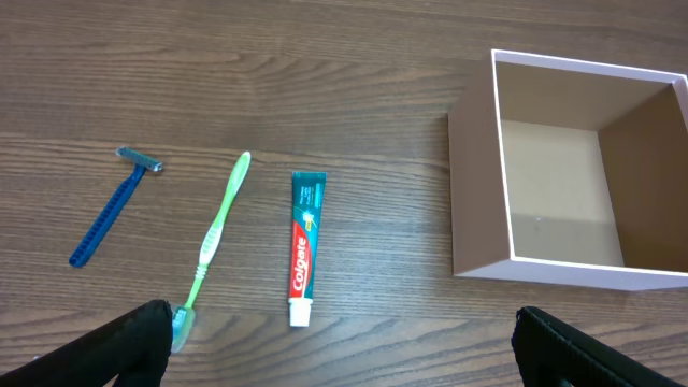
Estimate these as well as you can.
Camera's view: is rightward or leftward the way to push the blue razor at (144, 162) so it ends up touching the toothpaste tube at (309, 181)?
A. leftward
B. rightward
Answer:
B. rightward
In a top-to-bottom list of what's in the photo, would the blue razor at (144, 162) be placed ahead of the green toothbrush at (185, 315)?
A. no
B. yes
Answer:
B. yes
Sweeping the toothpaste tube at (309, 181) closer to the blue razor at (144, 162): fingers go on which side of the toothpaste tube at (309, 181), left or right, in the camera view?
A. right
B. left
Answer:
A. right
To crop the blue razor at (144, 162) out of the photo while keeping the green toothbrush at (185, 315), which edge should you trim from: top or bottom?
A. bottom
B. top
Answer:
B. top
